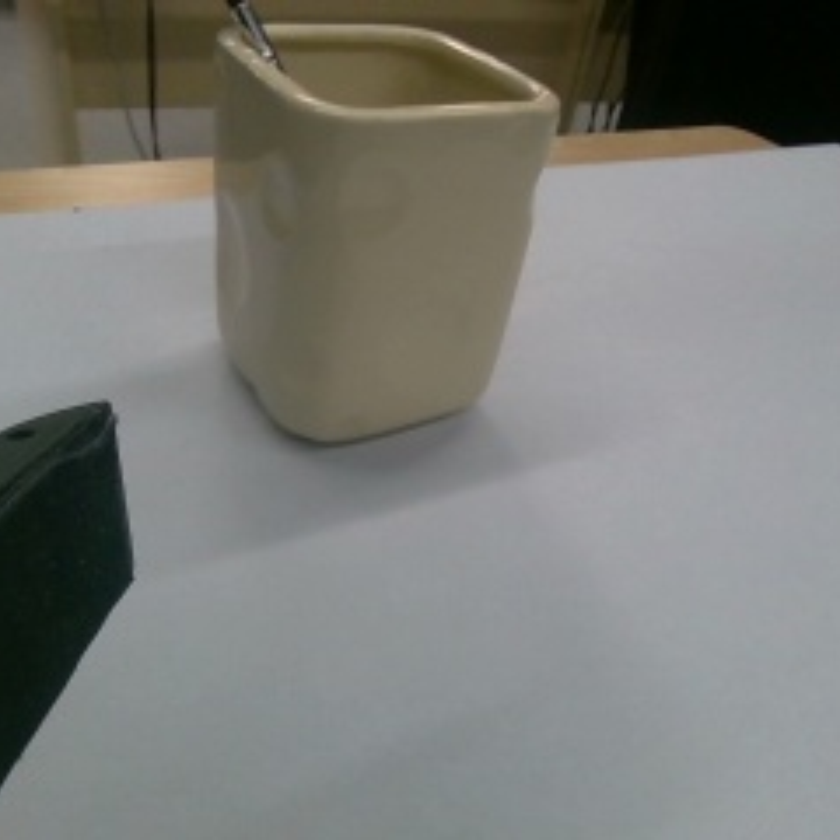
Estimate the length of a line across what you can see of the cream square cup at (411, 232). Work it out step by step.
Actual span ≈ 9.3 cm
Endpoints: (218, 232), (526, 232)
Apparent span = 526 - 218 = 308 px
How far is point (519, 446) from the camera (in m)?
0.26
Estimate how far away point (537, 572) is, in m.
0.22
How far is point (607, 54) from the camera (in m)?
1.82
